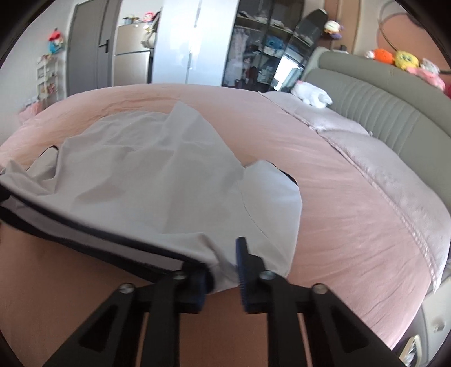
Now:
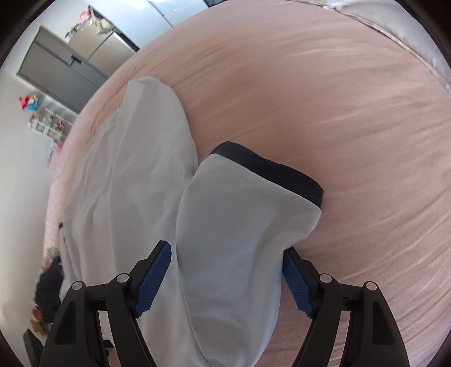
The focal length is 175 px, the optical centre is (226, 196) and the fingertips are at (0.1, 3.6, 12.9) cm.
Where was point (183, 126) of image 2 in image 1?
[225, 145]
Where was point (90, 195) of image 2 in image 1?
[120, 143]
